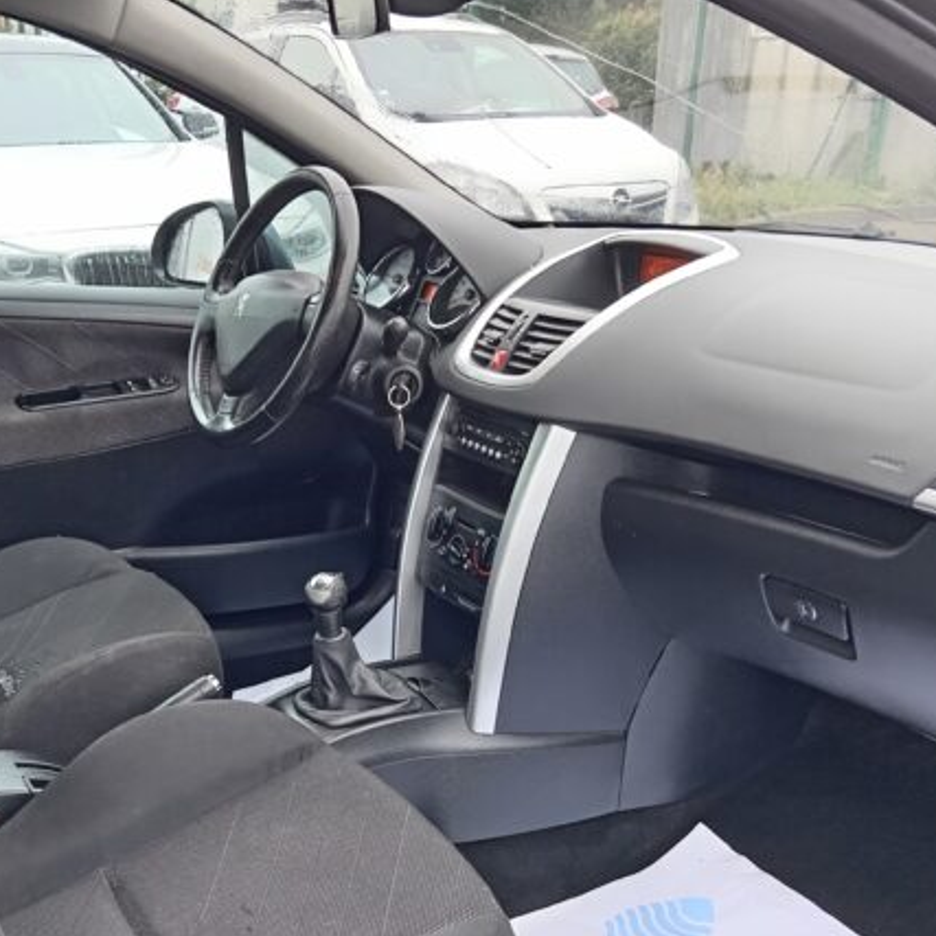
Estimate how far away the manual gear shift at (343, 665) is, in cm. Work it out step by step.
Edges: (340, 572), (340, 728)
Actual size ≈ 18.5 cm
Apparent size = 728 - 572 = 156 px
Focal length ≈ 1270 px
Distance from the camera = focal length · actual size / apparent size = 1270 · 18.5 / 156 = 150.6 cm
